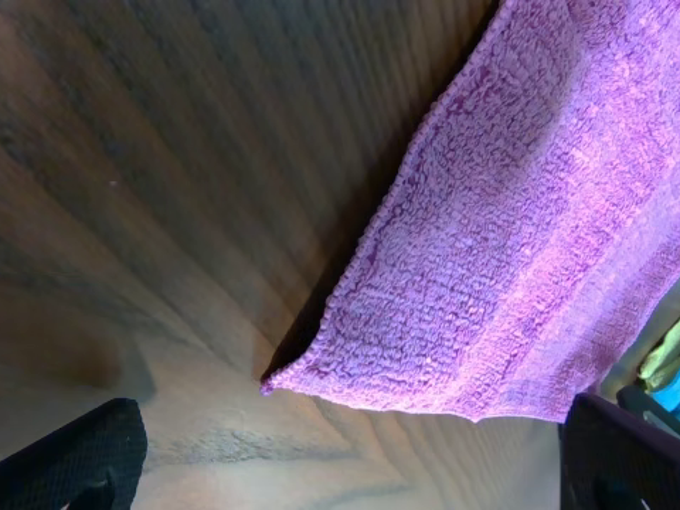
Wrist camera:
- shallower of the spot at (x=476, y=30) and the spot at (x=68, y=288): the spot at (x=68, y=288)
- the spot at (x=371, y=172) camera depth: 11 cm
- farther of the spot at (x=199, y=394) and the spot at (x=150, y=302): the spot at (x=199, y=394)
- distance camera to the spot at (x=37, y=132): 7 cm
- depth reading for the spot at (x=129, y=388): 10 cm
